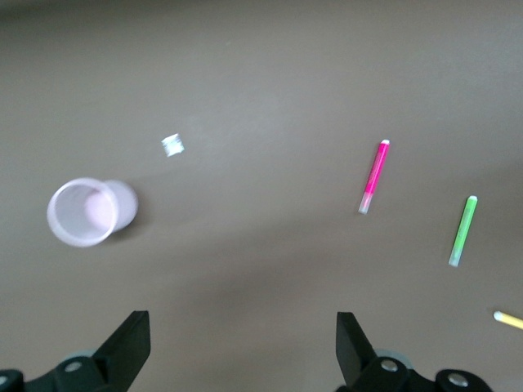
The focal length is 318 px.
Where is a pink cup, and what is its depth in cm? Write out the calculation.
Location: (79, 212)
Edges: (51, 232), (127, 185)
Span in the image = √((127 − 51)² + (232 − 185)²) = 89 px
Actual span ≈ 12.6 cm
Depth = focal length × actual span / span in the image = 318 × 12.6 / 89 = 45.0 cm
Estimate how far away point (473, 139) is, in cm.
56.2
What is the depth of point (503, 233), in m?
0.584
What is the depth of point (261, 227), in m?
0.548
